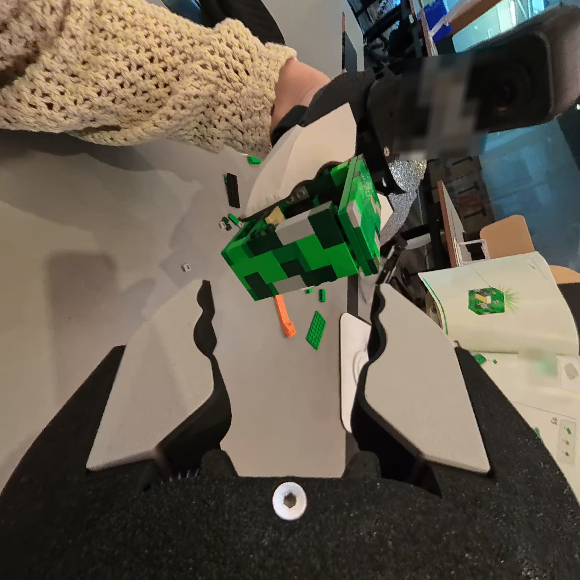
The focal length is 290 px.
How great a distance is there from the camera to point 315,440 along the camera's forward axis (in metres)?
0.430

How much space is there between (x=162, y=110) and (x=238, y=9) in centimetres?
47.4

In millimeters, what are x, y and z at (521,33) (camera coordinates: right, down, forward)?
(106, -116, 136)

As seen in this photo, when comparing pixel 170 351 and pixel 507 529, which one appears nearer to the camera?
pixel 507 529

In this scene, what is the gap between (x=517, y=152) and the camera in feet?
13.771

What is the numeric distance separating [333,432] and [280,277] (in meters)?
0.421

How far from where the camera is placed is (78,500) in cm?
5.1

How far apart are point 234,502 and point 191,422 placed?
0.075 feet

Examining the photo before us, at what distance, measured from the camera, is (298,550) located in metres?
0.042

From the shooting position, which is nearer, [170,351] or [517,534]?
[517,534]

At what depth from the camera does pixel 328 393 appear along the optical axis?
0.486m

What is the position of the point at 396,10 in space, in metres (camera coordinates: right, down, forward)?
(1.319, -3.420, 3.701)

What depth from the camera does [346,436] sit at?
49.5 cm

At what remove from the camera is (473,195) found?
447.1cm

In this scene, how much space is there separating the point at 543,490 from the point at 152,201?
0.366 m

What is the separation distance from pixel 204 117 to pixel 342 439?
49.9 centimetres

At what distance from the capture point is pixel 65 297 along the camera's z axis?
9.51 inches

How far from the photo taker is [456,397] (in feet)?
0.231

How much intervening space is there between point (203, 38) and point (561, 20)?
0.702 ft

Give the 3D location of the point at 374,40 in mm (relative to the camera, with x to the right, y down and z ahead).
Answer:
(1183, -3439, 4144)
